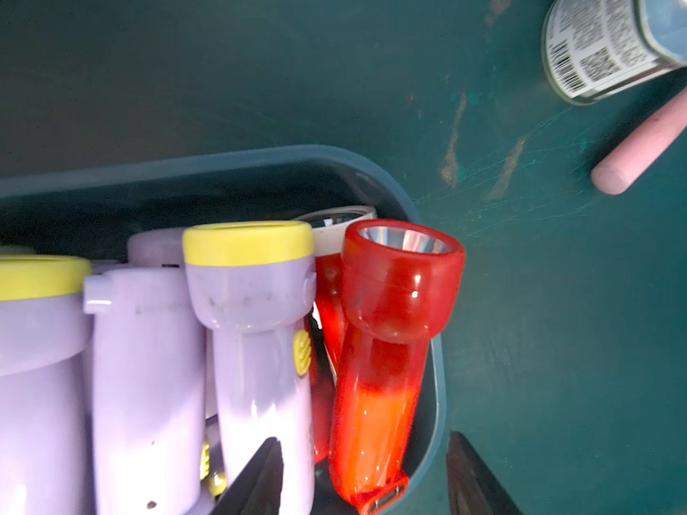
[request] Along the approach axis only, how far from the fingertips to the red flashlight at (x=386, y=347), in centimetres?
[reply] roughly 2.7 centimetres
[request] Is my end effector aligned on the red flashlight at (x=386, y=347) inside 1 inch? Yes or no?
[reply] yes
